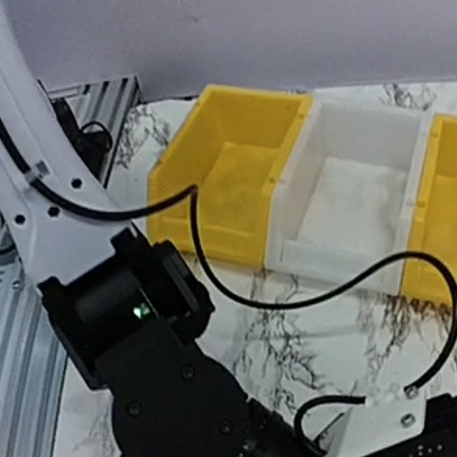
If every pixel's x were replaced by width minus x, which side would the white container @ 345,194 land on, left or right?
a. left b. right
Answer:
a.
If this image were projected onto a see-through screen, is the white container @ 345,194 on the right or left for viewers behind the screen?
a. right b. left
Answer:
b.
